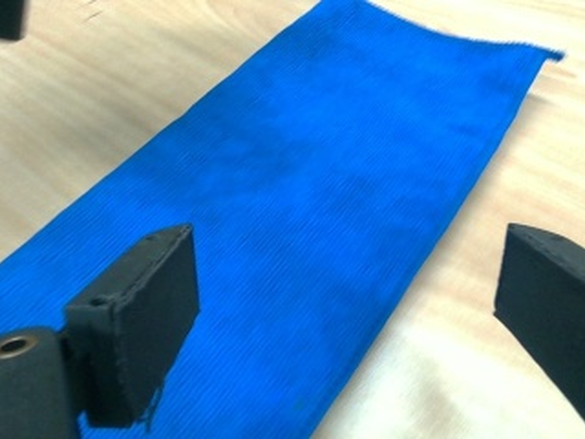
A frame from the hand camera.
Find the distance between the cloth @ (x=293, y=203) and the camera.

183 mm.

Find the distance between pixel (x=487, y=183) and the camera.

184 mm.

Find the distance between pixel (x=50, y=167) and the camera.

226 mm.

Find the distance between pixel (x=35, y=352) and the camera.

59 mm.

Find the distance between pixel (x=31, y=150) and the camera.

235 mm.

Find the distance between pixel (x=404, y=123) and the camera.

203 mm.

